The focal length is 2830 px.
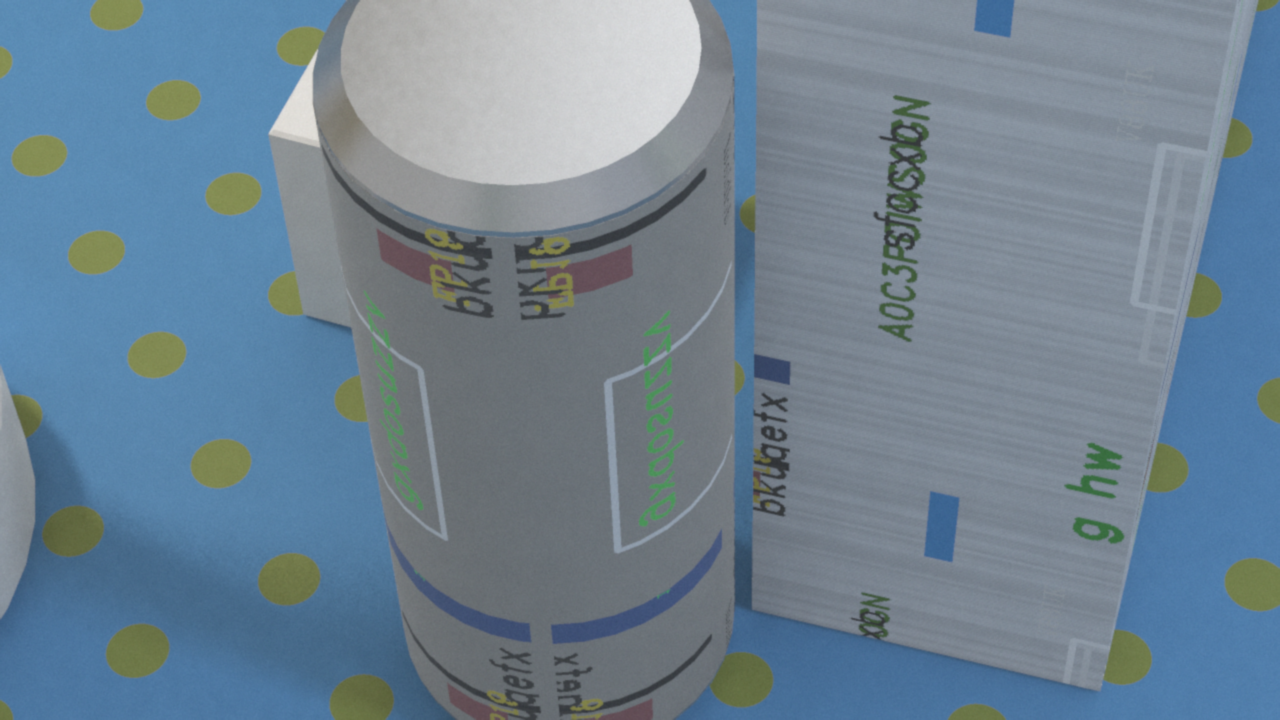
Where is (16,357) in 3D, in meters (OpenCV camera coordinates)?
(-0.109, 0.000, 0.495)

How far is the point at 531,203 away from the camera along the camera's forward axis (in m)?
0.339

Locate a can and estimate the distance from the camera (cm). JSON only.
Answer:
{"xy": [544, 339], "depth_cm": 35.6}

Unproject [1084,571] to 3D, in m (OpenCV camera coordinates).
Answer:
(0.066, 0.032, 0.423)

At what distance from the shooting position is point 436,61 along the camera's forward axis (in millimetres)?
352

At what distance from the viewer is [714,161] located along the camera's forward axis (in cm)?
35.2

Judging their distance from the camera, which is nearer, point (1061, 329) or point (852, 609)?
point (1061, 329)

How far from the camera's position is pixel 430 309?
356 millimetres

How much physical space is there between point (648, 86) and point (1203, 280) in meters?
0.181

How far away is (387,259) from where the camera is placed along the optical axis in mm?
353

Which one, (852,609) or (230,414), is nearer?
(852,609)

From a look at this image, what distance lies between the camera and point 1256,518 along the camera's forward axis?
46.8 centimetres

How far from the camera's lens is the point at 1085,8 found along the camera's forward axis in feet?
1.094

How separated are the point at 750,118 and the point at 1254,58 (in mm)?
96

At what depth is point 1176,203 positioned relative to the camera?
13.97 inches

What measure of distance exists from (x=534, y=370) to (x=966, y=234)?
60mm

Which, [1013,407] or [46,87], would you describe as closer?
[1013,407]

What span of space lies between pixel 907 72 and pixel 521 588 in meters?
0.099
